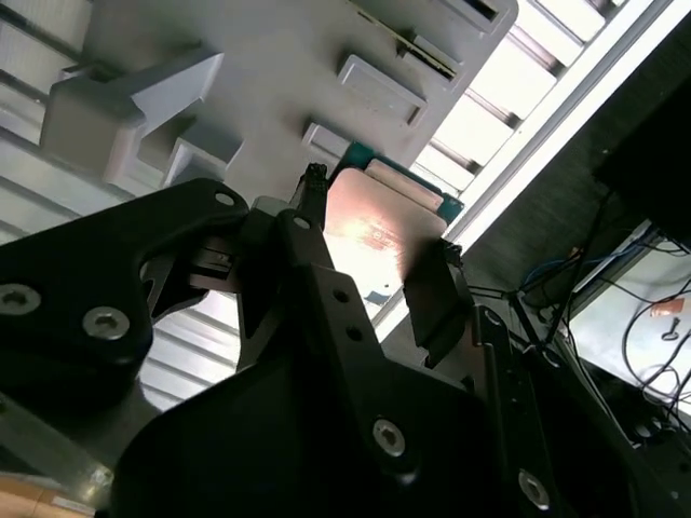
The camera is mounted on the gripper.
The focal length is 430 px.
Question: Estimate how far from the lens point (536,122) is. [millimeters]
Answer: 288 mm

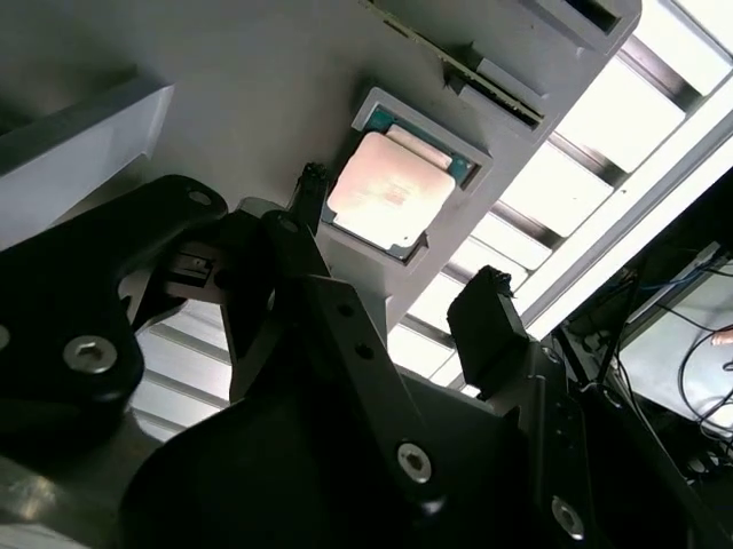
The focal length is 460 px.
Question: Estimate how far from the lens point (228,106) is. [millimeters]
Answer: 183 mm

